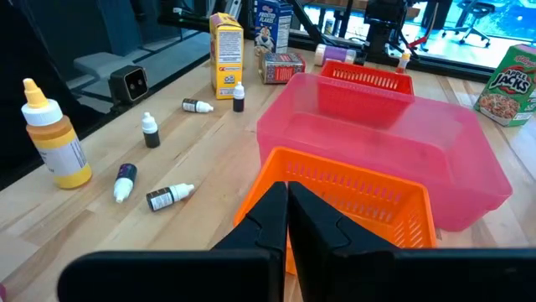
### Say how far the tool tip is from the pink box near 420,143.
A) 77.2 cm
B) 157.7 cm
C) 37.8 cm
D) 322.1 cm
C

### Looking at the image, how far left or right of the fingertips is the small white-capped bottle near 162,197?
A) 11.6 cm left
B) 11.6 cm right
A

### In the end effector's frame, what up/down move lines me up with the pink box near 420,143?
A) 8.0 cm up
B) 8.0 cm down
B

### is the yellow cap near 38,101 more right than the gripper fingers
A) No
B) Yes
A

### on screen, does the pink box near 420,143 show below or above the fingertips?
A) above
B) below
A

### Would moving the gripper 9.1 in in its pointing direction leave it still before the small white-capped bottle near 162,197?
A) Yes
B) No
B

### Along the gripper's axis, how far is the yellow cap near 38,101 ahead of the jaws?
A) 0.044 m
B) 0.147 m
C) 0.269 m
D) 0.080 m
B

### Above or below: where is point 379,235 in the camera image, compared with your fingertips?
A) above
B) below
B

